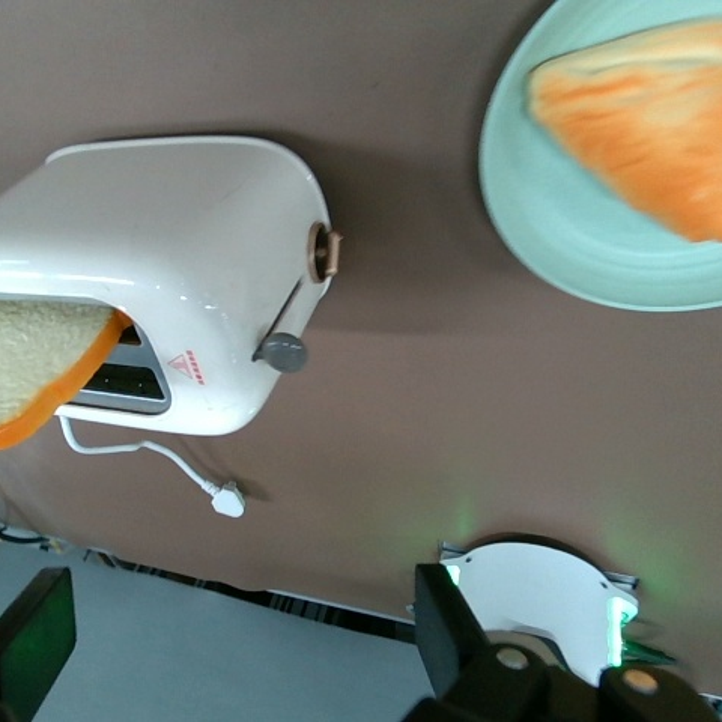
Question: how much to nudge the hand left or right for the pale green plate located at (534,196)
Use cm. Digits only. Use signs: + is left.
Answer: -16

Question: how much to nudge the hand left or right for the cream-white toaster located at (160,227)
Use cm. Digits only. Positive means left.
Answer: +6

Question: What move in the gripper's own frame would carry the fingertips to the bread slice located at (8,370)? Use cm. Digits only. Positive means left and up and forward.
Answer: +14, +3, +15

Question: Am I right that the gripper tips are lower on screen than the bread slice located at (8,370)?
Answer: yes

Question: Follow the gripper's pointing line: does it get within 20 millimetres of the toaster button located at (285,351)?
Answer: no

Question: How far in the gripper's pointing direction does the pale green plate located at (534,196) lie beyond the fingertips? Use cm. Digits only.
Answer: 20

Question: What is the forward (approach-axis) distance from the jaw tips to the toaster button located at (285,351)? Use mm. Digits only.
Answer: 148

